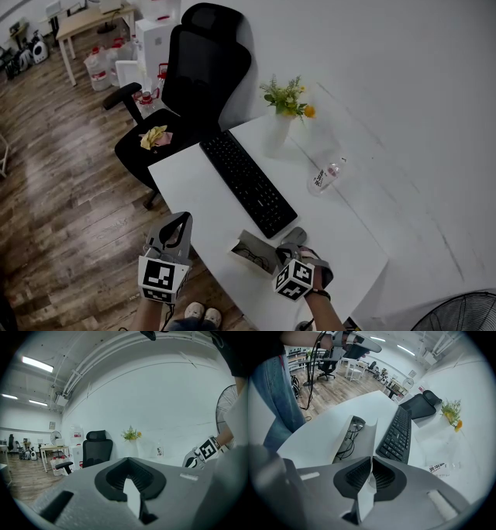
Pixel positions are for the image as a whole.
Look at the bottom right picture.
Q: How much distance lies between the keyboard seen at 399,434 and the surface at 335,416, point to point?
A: 261 mm
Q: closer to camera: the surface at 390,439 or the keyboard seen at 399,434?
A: the surface at 390,439
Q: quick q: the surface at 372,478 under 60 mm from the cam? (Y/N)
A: N
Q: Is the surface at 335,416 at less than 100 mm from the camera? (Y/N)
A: N
